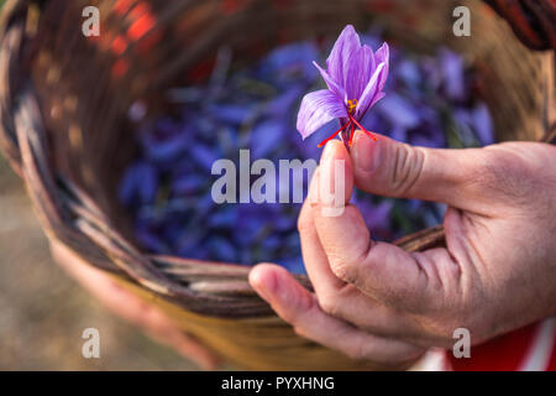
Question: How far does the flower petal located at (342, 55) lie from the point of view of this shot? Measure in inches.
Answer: ~13.8 in.

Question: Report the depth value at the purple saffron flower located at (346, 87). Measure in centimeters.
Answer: ~36.1 cm.

